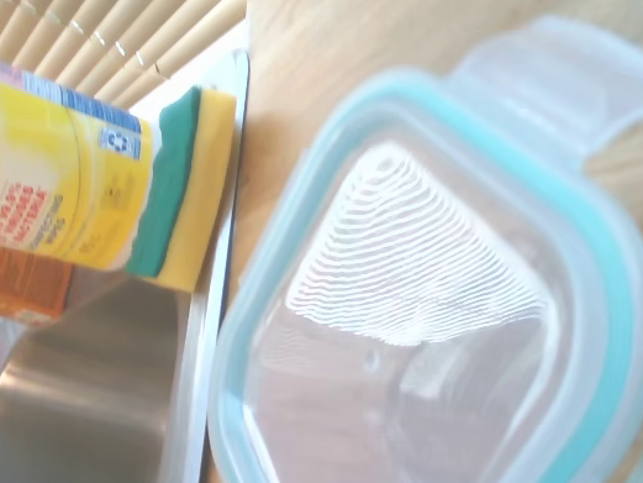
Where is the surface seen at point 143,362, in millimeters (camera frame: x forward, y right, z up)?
(638, -153, -104)

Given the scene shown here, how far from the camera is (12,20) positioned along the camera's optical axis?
64.8 cm

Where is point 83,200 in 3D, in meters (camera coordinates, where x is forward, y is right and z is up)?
(0.440, -0.140, 0.024)

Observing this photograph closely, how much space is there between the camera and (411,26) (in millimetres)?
304

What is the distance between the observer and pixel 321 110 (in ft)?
1.124

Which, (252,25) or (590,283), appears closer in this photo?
(590,283)

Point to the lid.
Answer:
(443, 323)

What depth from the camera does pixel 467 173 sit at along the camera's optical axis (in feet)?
0.551

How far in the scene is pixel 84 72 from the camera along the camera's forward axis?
0.698m

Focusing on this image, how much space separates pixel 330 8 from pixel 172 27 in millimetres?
303

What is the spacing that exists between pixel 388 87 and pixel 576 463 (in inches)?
4.12

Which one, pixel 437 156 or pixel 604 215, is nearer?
pixel 604 215

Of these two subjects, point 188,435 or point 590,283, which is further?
point 188,435

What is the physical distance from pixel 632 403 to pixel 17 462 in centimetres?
63.2

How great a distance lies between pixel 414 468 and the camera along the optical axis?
0.235 meters

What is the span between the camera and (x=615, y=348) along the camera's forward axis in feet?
0.413

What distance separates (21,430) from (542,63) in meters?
0.613

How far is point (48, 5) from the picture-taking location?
0.626m
